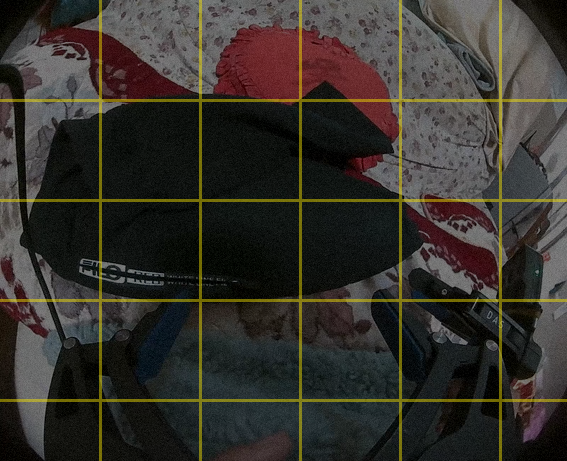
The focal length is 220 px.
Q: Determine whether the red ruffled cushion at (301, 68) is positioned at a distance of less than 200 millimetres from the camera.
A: No.
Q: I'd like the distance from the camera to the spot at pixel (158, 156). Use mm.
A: Around 175 millimetres.
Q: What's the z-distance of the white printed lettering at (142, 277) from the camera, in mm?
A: Around 144 millimetres.
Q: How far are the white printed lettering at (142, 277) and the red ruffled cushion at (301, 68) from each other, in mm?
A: Around 427 millimetres.
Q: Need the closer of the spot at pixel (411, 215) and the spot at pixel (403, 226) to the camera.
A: The spot at pixel (403, 226).
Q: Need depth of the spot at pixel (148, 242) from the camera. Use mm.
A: Around 154 millimetres.
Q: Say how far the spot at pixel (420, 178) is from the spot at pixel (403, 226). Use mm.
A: Around 419 millimetres.
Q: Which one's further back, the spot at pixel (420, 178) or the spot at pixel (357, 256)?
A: The spot at pixel (420, 178).
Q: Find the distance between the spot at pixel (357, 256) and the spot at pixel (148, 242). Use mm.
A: Around 229 millimetres.
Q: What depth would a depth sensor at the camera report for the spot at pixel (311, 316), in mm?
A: Around 206 millimetres.
